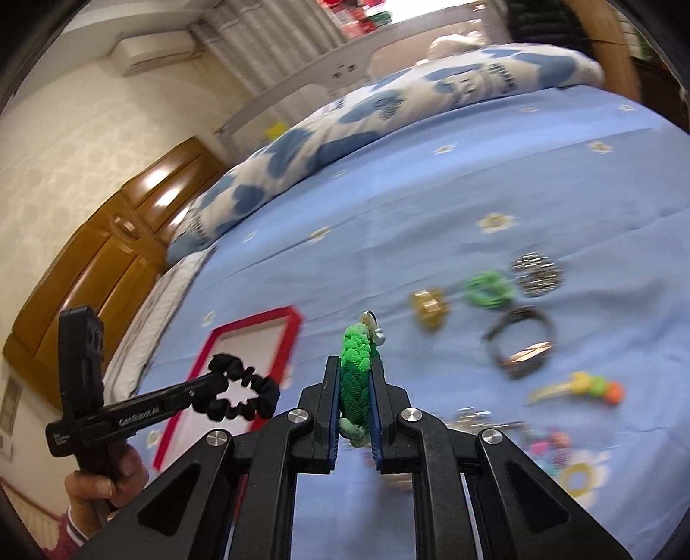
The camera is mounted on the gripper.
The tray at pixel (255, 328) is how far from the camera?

~40.6 centimetres

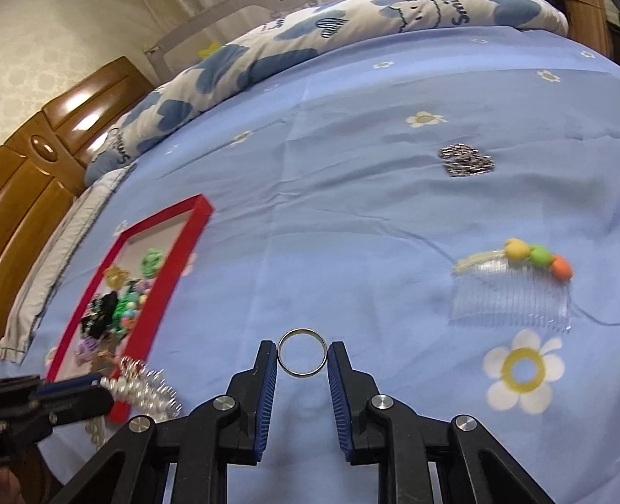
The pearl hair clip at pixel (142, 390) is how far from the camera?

~13.2 centimetres

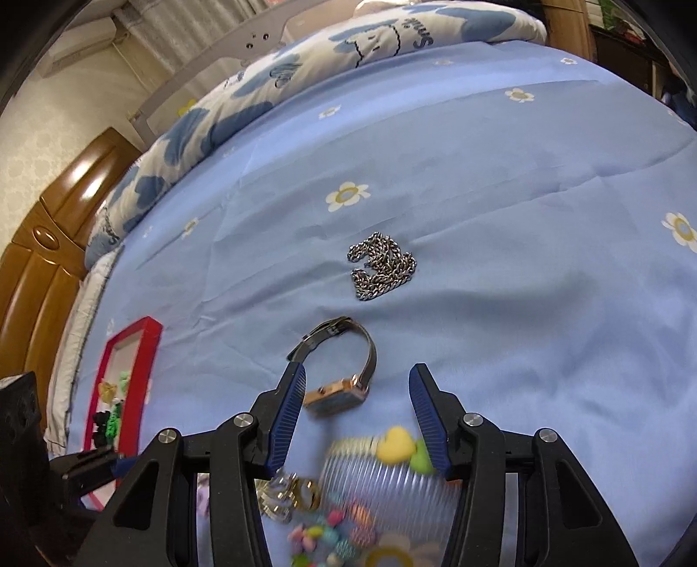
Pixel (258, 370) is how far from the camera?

~19.1 centimetres

